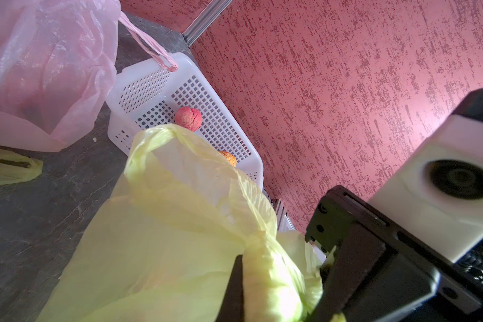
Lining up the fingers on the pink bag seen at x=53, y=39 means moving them 197 mm to the left and 108 mm up.
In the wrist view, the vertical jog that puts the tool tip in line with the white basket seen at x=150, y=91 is 38 mm up.
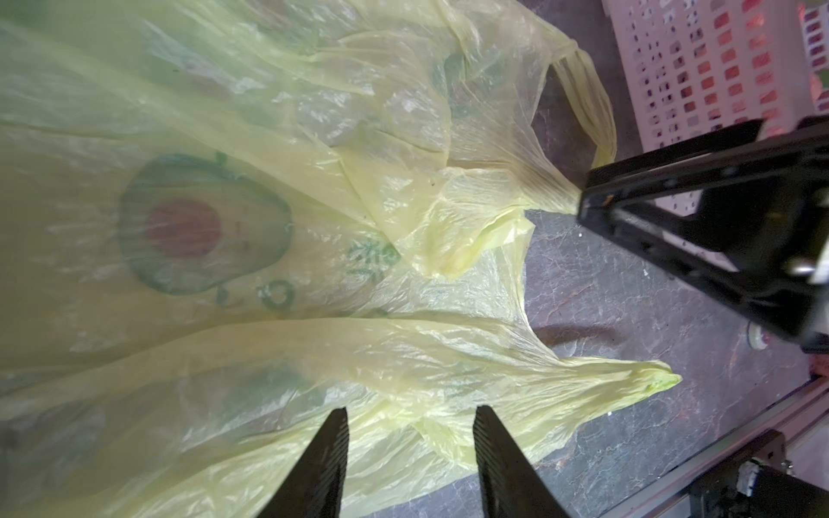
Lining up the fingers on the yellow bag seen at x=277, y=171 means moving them 63 mm to the left and 60 mm up.
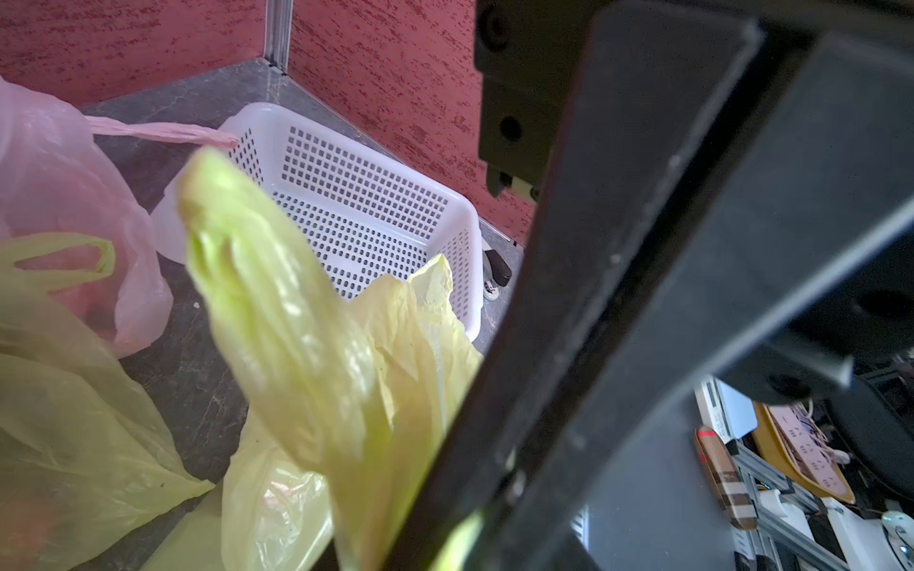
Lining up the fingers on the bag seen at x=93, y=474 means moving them 230 mm to the left and 106 mm down.
